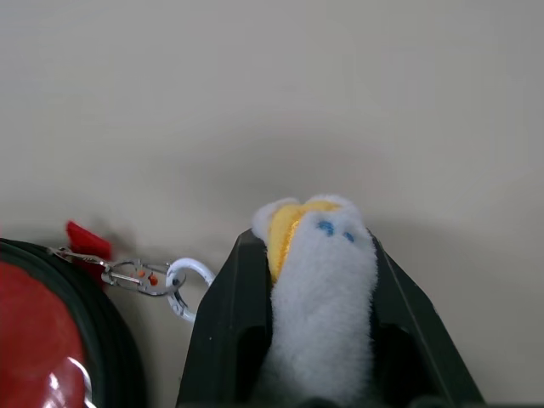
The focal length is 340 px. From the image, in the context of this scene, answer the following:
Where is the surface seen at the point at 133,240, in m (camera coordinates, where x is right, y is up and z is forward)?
(-0.061, -0.017, 0.152)

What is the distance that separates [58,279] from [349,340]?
0.121 meters

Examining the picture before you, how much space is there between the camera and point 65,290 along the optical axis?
0.130 m

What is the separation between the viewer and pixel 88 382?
117 millimetres

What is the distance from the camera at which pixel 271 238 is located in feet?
0.246

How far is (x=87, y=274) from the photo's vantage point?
13.8 centimetres

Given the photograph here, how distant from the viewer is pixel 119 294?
0.473 feet

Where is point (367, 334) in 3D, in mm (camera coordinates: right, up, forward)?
(18, -24, 61)

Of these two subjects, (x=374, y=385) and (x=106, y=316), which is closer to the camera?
(x=374, y=385)

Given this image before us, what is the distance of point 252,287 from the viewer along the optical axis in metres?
0.065

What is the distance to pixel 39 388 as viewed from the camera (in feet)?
0.406

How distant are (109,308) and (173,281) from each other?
27 mm

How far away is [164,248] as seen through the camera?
0.479 ft

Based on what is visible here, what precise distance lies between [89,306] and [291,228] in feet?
0.315

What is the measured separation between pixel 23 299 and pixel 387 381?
0.465ft

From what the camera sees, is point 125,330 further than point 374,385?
Yes

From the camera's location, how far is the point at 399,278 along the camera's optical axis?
68 mm

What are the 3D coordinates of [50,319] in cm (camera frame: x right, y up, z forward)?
(-8.5, -4.5, 12.9)

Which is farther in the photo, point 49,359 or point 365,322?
point 49,359

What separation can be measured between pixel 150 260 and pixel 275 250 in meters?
0.091
